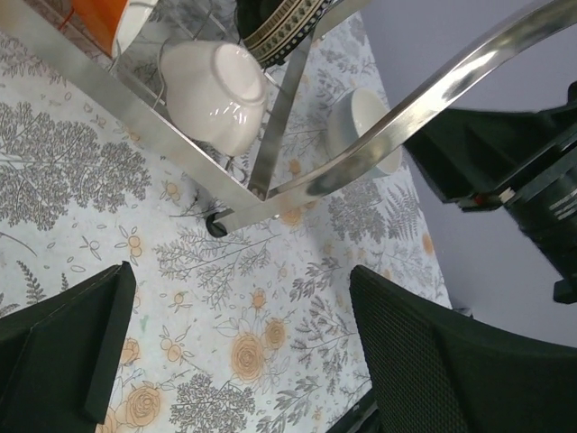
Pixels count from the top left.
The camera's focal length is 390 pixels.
Moving straight along its axis, the tool tip reaches the level of the small white bowl at (361, 108) after 35.6 centimeters.
With the gripper as reference, the small white bowl at (361, 108) sits to the right.
The Euclidean distance from the gripper fingertips to the glossy white bowl at (212, 72) is 18.0 centimeters.
